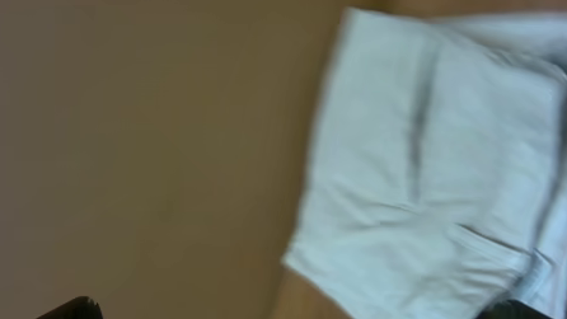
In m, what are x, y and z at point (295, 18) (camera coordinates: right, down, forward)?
(0.013, -0.145, 0.427)

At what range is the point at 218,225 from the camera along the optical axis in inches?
18.14

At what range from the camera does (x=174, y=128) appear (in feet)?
1.305

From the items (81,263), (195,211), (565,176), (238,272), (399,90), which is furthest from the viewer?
(238,272)

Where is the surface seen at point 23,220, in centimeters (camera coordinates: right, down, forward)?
(-22.0, 5.2, 35.1)

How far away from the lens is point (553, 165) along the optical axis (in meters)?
0.244

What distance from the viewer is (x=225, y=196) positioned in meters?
0.454

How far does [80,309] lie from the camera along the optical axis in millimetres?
87

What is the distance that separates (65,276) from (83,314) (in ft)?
1.145

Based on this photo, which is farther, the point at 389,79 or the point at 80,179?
the point at 80,179

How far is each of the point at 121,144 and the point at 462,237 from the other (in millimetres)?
296

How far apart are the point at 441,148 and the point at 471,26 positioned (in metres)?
0.115

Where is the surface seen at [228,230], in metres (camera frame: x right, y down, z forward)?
(-0.063, 0.081, 0.471)

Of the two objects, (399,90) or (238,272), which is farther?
(238,272)

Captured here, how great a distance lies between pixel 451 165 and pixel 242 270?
293mm

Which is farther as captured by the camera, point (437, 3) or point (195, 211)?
point (195, 211)

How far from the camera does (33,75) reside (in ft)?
1.055

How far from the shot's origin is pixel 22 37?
31.0cm

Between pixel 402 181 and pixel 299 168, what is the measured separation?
0.574 ft

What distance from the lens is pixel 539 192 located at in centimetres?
25.1

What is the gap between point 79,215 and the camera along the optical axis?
1.234 feet

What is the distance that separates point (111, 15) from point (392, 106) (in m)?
0.239

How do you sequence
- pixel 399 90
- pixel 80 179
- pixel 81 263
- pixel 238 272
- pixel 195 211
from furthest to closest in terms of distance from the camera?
pixel 238 272
pixel 195 211
pixel 81 263
pixel 80 179
pixel 399 90
